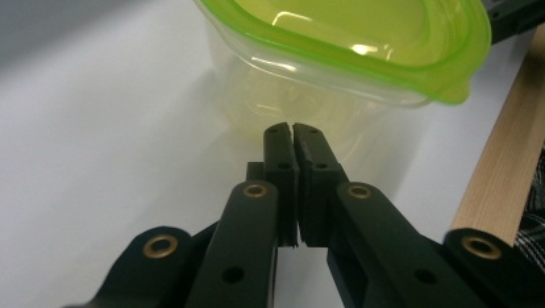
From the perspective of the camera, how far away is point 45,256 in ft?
0.32

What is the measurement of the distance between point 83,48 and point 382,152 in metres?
0.16

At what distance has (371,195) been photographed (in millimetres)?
75

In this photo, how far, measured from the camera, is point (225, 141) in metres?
0.13

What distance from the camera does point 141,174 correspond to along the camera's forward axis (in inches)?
4.58

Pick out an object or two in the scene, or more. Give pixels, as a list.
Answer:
- overhanging green lid [348,37]

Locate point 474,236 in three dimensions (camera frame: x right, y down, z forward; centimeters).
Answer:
(4.4, 1.8, 6.2)

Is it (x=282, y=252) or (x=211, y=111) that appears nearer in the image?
(x=282, y=252)

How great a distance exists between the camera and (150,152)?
0.12 meters

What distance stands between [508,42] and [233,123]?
0.23 meters

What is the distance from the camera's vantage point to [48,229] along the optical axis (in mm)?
101

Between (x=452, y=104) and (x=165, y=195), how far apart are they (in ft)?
0.53

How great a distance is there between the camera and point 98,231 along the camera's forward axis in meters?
0.10

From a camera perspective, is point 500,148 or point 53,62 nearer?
point 53,62

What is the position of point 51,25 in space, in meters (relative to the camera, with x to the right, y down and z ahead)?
(-0.107, -0.063, 0.138)

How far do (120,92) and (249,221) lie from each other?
10.1 centimetres

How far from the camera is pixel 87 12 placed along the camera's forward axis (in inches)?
5.75

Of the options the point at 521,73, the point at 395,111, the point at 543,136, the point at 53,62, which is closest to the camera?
the point at 53,62
